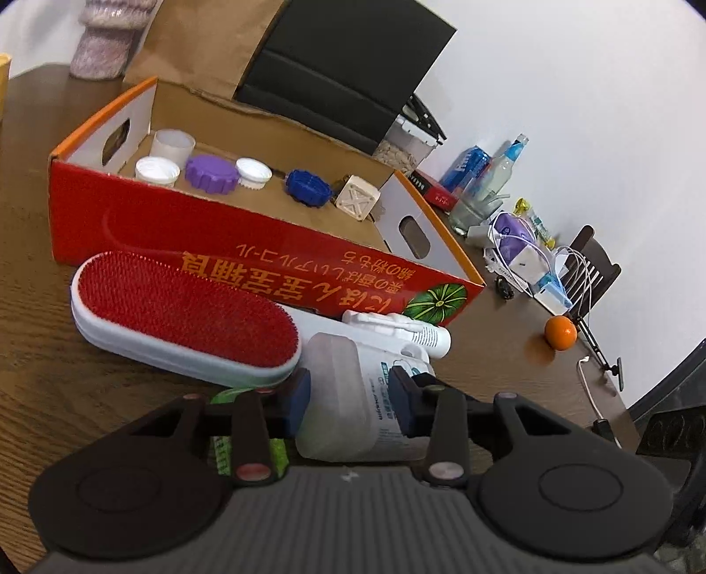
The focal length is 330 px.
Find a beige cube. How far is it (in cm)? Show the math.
Pixel: (356, 202)
Edge pixels: (347, 214), (367, 181)
Size in the image = sqrt((367 - 347)^2 + (214 - 181)^2) = 39 px
Real size: about 4.8 cm
Distance = focal length * real size / size in the image = 330 * 4.8 / 39 = 40.6 cm
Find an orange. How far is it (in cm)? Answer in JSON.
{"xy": [561, 334], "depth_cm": 48.3}
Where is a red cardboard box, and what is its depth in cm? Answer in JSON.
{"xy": [246, 260], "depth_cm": 18.4}
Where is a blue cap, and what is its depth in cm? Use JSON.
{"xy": [308, 187], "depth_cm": 34.6}
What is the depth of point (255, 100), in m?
0.44
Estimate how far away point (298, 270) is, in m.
0.20
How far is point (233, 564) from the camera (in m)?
0.04
